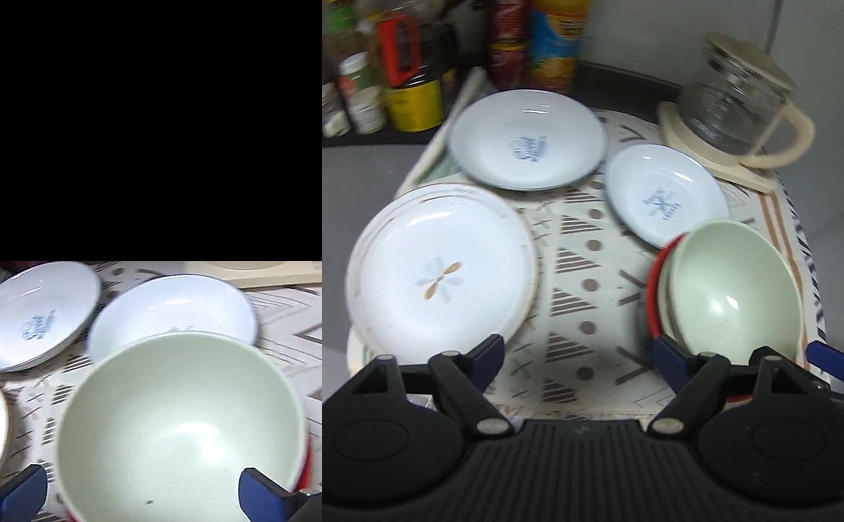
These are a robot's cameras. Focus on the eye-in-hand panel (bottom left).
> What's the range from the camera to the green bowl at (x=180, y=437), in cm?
About 29.1 cm
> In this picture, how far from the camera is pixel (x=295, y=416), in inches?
About 8.1 in
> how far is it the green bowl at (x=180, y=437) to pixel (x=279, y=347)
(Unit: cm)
About 15.1 cm
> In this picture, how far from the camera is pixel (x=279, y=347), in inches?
About 14.3 in
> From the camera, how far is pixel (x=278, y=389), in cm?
About 22.4 cm
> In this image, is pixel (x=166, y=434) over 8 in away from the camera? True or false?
True
